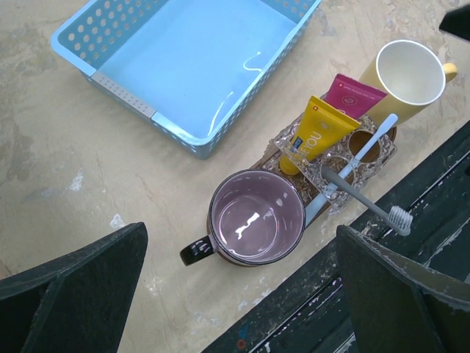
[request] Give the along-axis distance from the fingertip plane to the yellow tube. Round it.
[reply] About 14 centimeters along the axis.
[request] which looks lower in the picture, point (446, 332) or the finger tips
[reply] Point (446, 332) is lower in the picture.
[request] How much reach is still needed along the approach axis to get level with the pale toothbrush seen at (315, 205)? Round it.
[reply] That'd be 13 centimeters.
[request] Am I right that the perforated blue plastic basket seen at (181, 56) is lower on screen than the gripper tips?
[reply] No.
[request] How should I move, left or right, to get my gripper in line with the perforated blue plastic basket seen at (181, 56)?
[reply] My answer: left.
